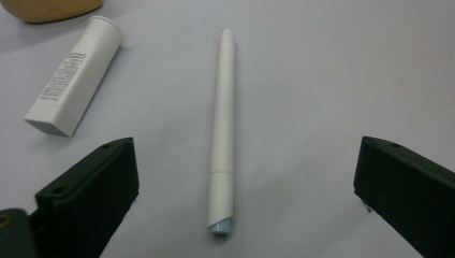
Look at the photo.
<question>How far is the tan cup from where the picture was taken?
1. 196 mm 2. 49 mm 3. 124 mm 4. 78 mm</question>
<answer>1. 196 mm</answer>
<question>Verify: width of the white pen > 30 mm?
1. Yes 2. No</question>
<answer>2. No</answer>
